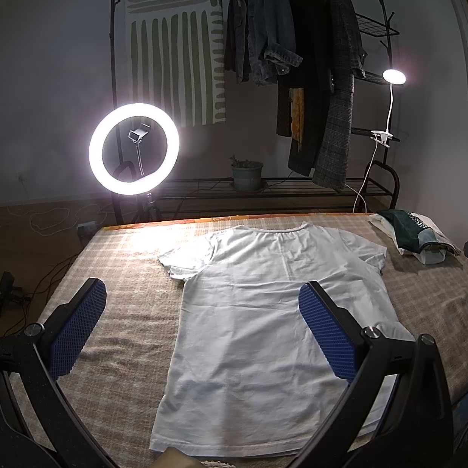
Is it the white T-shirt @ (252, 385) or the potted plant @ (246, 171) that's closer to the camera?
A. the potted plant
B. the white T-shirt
B.
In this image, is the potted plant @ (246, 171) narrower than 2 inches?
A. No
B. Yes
A.
